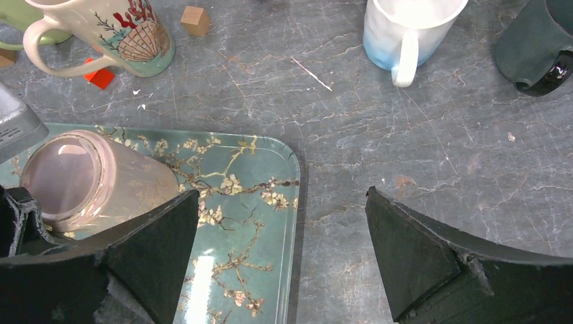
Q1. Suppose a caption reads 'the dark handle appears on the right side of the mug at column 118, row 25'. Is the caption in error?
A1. no

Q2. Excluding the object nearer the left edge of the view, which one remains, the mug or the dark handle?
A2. the dark handle

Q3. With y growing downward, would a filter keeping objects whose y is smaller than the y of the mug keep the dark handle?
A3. no

